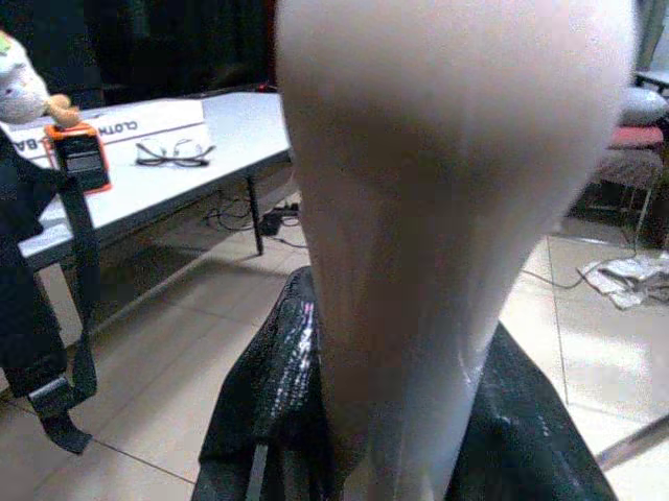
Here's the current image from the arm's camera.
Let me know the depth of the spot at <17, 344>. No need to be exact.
~31 centimeters
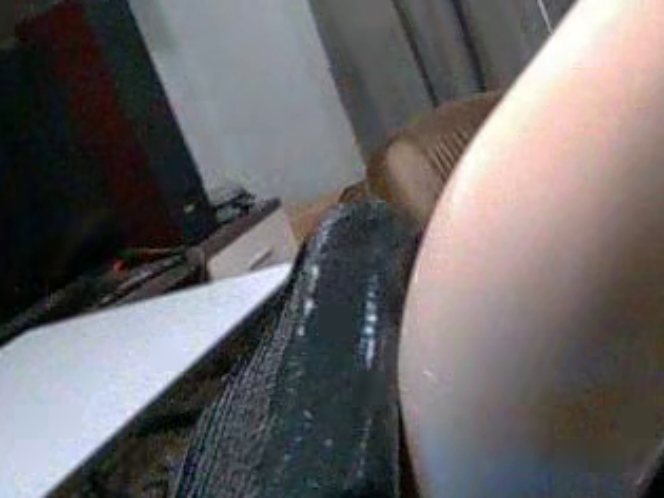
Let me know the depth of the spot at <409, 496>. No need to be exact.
~6 centimeters
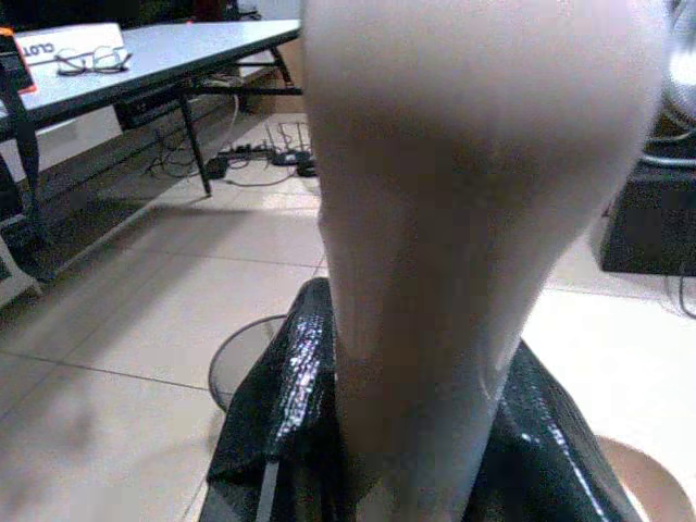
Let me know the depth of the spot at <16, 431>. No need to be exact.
~92 centimeters
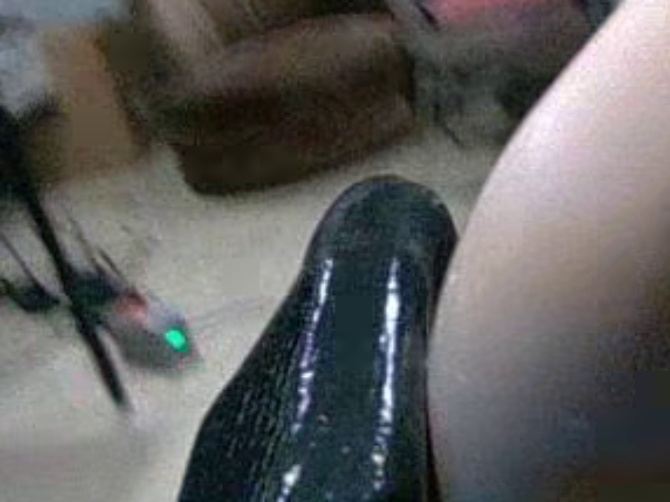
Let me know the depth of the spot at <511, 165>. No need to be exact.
~6 centimeters
